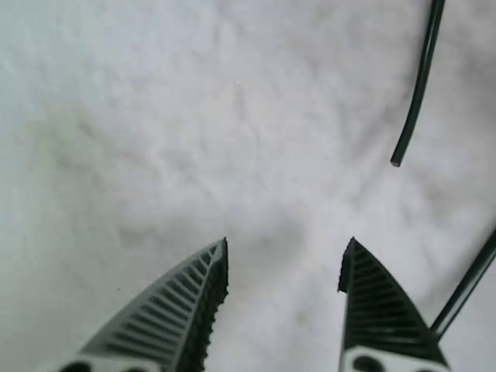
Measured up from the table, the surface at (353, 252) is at 3cm.
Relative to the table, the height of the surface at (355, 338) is 6cm.
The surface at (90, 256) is 0cm above the table.
